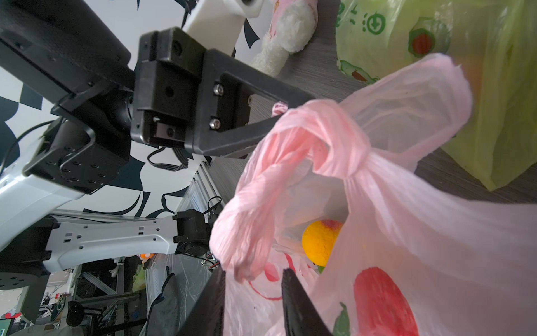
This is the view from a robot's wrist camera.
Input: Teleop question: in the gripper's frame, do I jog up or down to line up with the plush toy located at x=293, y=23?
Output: Move the gripper up.
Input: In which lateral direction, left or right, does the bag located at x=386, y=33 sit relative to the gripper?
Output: Right, judging by the image.
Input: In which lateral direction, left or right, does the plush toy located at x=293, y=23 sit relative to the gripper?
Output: Right, judging by the image.
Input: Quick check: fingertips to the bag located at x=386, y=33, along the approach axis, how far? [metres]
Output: The bag located at x=386, y=33 is 0.127 metres ahead.
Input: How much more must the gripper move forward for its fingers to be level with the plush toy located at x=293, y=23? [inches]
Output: That'd be 13.2 inches.
